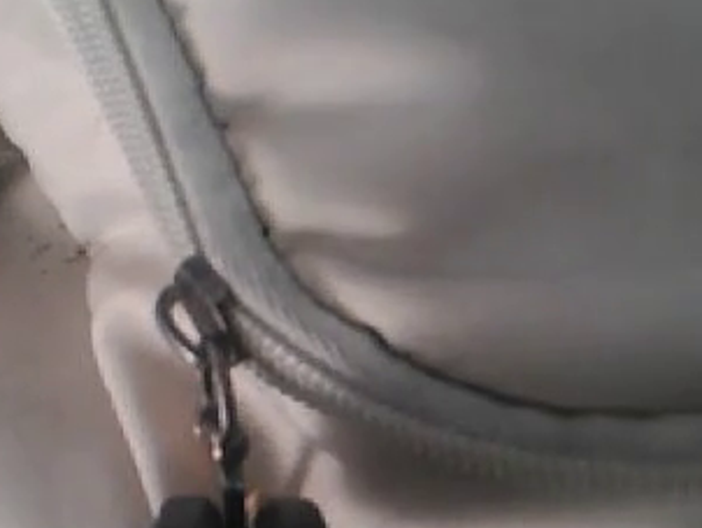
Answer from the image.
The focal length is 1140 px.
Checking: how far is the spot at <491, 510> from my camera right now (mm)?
140 millimetres

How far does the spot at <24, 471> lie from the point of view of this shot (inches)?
5.9 inches

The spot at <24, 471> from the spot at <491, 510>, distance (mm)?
62 millimetres

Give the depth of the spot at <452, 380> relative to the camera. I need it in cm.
13.5 centimetres

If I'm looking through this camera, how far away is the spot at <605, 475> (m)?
0.138 metres

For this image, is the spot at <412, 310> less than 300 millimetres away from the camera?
yes

